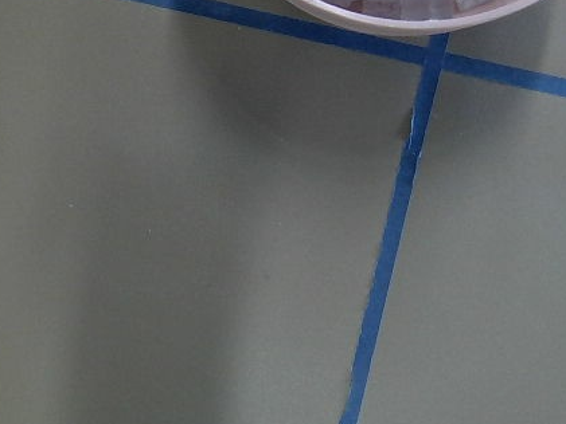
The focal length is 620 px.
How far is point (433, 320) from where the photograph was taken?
349 millimetres

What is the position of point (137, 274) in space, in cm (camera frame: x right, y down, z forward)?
(-8.2, 3.6, 35.3)

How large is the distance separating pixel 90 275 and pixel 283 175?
0.123 meters

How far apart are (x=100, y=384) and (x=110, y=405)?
0.045 feet

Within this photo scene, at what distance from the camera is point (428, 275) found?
1.145 ft

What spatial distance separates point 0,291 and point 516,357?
29.5cm

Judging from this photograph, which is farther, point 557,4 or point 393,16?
point 557,4

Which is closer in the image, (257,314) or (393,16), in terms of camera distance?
(393,16)

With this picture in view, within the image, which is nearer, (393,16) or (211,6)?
(393,16)

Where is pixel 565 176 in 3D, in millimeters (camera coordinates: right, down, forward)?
(157, -20, 346)

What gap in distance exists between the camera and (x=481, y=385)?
349 mm

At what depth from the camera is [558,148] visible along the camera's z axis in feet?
1.135

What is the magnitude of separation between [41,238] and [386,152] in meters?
0.202

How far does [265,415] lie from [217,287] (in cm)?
7.8

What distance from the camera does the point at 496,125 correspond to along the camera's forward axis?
346 mm

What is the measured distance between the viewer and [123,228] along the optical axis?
0.352 m

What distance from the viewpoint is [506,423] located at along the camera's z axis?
0.349 metres

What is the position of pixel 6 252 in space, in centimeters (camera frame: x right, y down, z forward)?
(-15.8, 2.3, 35.4)

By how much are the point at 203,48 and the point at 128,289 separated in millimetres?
142

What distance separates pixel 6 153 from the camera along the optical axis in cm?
35.3

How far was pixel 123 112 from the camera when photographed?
351 millimetres
